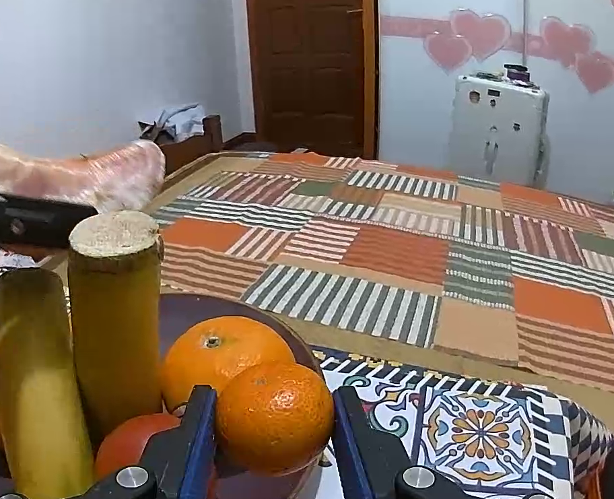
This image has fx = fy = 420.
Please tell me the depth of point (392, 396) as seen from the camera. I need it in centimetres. about 21.7 cm
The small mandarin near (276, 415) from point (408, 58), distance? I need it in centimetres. about 200.8 cm
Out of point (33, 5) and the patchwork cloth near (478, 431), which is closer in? the patchwork cloth near (478, 431)
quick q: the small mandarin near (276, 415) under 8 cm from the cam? no
